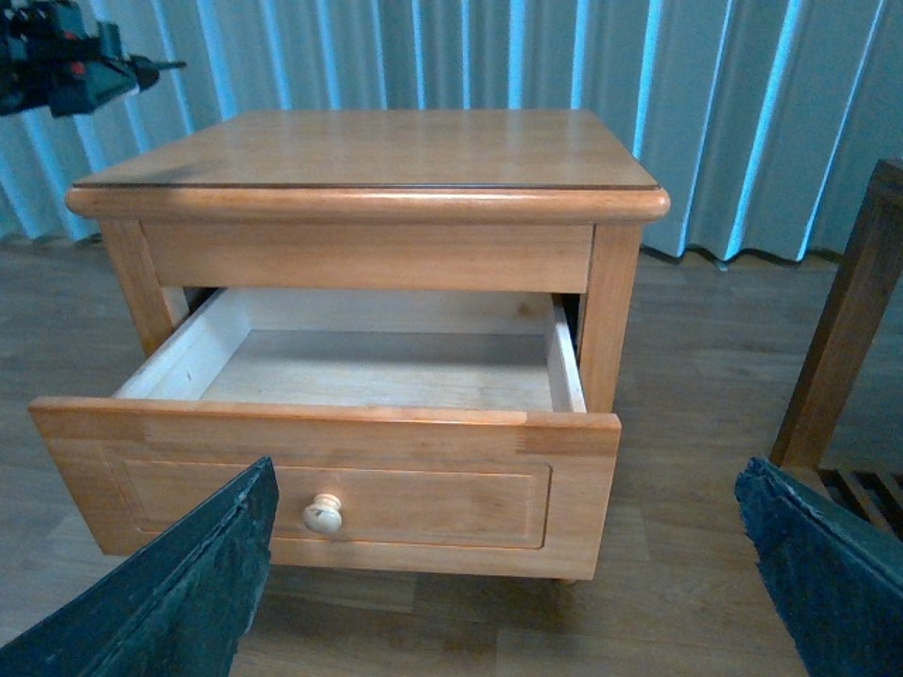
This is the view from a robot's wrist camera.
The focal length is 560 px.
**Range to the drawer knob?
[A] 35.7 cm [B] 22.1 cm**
[A] 35.7 cm

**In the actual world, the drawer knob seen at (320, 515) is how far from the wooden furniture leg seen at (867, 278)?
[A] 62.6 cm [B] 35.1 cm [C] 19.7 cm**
[A] 62.6 cm

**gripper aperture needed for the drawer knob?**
2.3 cm.

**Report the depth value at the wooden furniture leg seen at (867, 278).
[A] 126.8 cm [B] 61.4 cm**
[B] 61.4 cm

